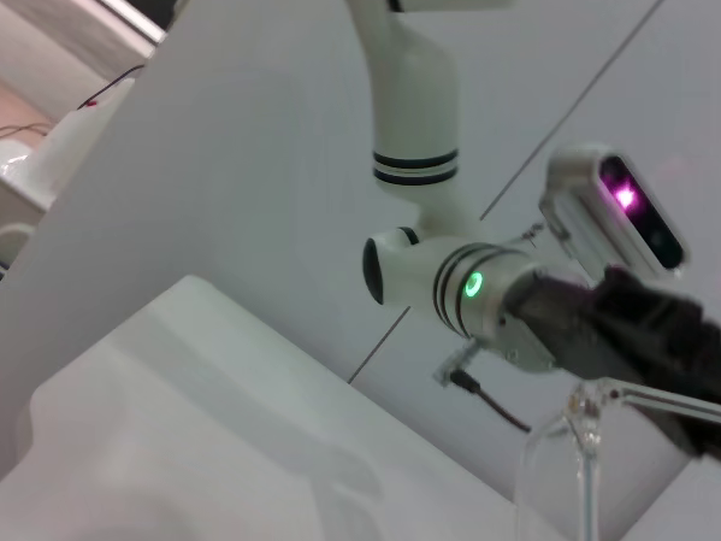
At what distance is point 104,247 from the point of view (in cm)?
80.4

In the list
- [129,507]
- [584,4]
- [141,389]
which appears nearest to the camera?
[129,507]

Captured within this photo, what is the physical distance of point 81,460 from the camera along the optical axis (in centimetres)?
41.6

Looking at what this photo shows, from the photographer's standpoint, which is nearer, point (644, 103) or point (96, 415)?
point (96, 415)

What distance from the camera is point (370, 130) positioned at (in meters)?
0.770

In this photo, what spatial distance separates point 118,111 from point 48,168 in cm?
106.0

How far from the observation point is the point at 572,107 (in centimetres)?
75.7

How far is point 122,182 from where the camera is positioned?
790 millimetres

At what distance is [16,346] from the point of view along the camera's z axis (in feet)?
2.719

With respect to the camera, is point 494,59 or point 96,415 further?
point 494,59

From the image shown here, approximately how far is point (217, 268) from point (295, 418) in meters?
0.232

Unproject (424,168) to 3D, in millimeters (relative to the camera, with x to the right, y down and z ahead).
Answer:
(42, -67, 474)

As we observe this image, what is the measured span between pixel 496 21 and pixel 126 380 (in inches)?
19.76

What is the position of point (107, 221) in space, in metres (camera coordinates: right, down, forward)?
(-0.273, -0.053, 0.799)

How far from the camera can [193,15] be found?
2.478 feet

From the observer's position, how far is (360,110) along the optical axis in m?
0.766

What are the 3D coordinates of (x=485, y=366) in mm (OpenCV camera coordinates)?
(141, 109, 818)

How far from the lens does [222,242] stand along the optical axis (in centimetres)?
79.9

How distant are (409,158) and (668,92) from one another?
0.417 m

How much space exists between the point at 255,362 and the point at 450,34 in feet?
1.261

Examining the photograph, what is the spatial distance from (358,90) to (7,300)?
44.9cm

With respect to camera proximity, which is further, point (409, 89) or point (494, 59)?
point (494, 59)

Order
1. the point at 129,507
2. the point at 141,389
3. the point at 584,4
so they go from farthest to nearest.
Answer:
the point at 584,4 > the point at 141,389 > the point at 129,507
